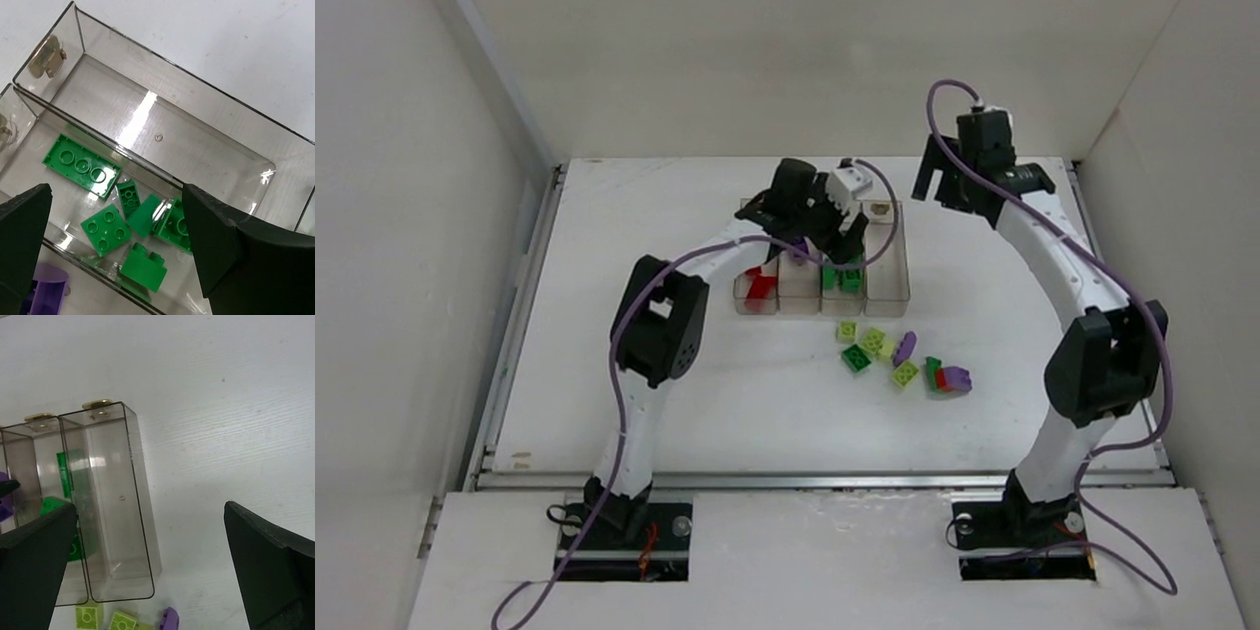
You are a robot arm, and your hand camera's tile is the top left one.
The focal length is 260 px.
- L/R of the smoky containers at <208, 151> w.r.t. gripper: right
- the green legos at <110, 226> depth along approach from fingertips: 0.3 inches
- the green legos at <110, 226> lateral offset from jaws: 0.2 inches left
